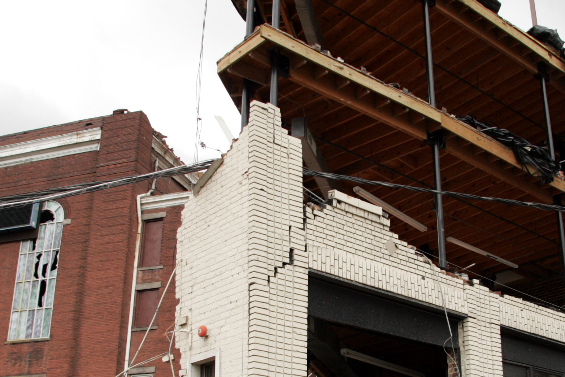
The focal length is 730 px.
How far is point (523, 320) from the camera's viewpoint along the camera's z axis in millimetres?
11681

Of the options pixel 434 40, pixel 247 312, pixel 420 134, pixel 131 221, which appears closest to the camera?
pixel 247 312

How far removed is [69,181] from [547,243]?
16900 millimetres

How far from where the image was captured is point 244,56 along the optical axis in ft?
34.0

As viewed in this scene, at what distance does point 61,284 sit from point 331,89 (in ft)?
54.5

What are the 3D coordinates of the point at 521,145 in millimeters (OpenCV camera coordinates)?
(4458, -795, 13350)

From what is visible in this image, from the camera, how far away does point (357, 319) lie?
9.58 metres

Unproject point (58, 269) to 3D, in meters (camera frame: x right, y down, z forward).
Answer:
(-7.50, 2.77, 25.14)

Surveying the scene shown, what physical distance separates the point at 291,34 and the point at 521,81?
5.63m

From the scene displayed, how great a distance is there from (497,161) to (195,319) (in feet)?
22.1

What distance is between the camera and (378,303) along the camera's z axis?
994 centimetres

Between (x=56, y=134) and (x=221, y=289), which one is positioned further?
(x=56, y=134)

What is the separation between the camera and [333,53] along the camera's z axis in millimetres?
14794

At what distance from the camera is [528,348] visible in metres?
11.9

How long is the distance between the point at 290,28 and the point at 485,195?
202 inches

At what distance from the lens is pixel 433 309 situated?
1053 cm

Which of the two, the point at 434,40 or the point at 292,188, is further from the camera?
the point at 434,40

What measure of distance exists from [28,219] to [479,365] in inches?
766

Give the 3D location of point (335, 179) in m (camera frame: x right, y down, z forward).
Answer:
(0.90, -0.14, 12.29)

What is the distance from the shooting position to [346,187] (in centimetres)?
1422

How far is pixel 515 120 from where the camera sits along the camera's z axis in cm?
1700

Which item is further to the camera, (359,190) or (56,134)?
(56,134)

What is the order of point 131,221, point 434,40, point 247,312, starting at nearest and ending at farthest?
point 247,312, point 434,40, point 131,221
